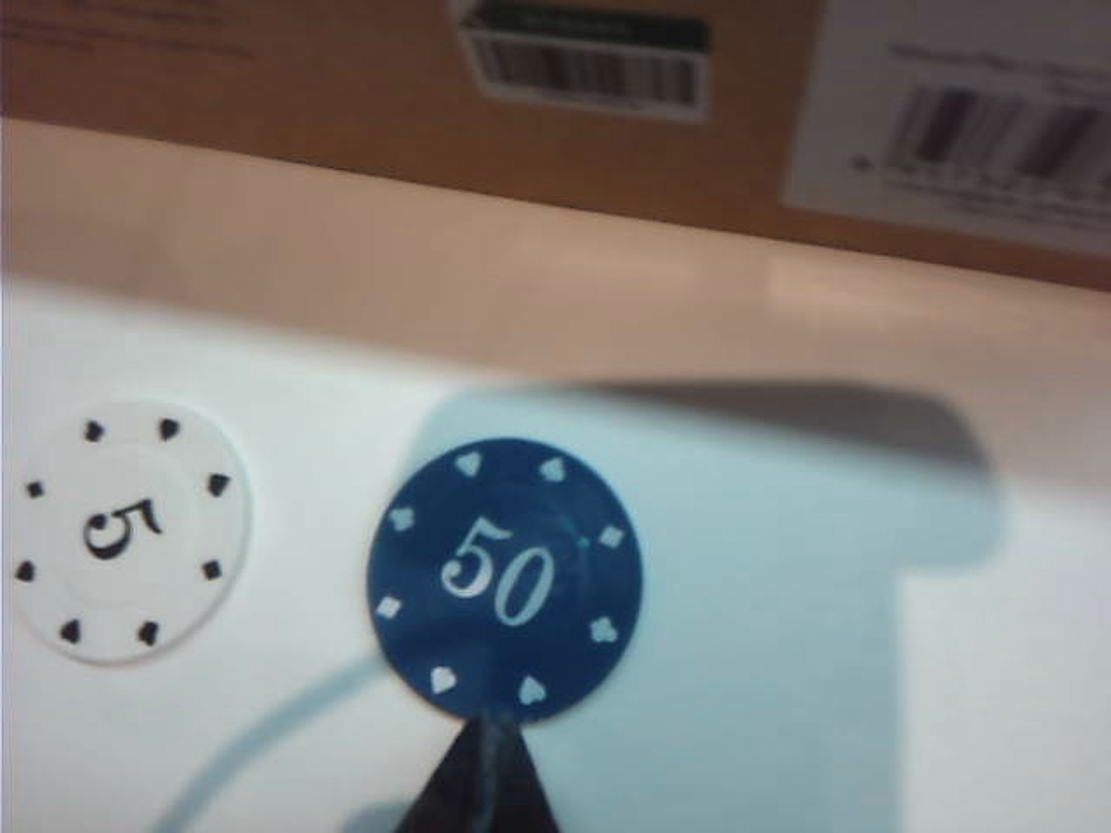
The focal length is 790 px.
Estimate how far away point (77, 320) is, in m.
0.129
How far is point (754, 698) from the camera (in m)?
0.103
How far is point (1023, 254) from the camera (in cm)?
10.3
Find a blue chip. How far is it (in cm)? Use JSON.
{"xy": [504, 577], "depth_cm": 10.9}
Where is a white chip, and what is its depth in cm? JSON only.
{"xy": [129, 511], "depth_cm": 11.9}
